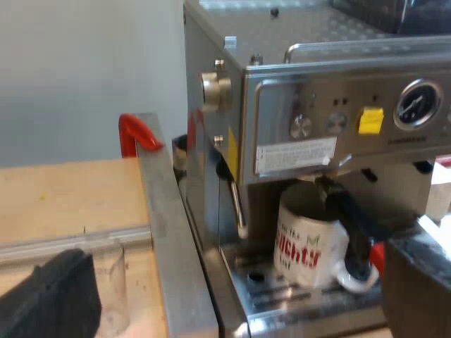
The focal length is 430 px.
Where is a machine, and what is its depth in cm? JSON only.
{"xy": [282, 91], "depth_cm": 31.3}
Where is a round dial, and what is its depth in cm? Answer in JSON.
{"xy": [419, 104], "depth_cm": 36.0}
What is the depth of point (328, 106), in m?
0.33
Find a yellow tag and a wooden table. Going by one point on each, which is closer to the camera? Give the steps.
Yellow tag: pixel (371, 120), depth ≈ 34.8 cm
Wooden table: pixel (71, 197), depth ≈ 69.3 cm
Compare the depths: 34.8 < 69.3
Closer: yellow tag
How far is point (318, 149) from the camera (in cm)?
35.1
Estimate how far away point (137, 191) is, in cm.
71.2
